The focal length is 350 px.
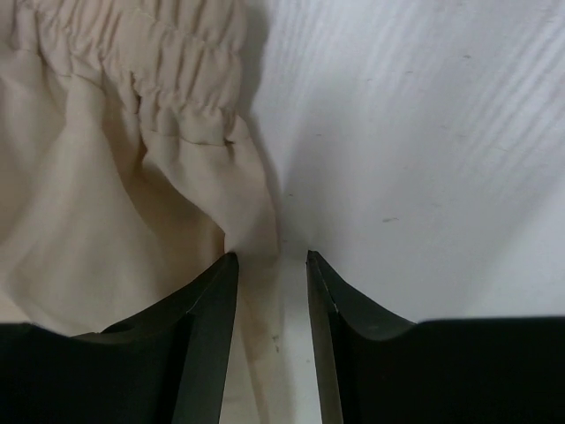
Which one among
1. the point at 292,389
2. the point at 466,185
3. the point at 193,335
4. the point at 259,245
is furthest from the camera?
the point at 292,389

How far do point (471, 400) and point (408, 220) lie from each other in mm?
109

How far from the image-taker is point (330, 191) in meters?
0.135

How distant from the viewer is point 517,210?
12.0 centimetres

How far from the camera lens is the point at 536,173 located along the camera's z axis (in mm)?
112

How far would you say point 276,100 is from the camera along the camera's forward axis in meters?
0.123

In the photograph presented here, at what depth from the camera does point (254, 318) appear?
0.537ft

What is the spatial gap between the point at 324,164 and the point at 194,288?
6.4cm

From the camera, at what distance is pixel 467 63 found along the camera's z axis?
0.335 feet

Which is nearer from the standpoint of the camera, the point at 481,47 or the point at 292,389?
the point at 481,47

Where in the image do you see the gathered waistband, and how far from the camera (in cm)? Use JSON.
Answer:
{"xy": [160, 79], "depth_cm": 11.6}

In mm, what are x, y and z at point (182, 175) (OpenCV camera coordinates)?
(-36, -14, 124)

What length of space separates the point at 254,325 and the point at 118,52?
12.5 cm

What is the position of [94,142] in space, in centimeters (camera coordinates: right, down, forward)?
(-6.6, -2.5, 11.9)

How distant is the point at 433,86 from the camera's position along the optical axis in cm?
10.8

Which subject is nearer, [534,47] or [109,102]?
[534,47]

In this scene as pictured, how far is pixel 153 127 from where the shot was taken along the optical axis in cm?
12.1

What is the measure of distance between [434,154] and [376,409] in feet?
0.297
